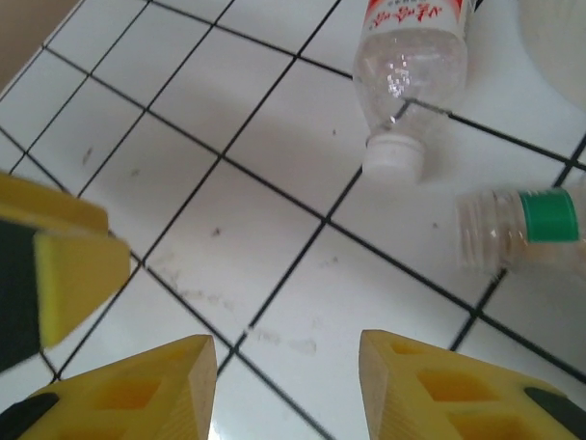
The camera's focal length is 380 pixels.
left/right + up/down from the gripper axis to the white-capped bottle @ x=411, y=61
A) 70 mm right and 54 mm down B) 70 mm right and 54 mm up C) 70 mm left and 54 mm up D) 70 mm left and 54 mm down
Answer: B
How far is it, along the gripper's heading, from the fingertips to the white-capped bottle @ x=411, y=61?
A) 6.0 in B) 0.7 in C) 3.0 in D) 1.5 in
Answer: A
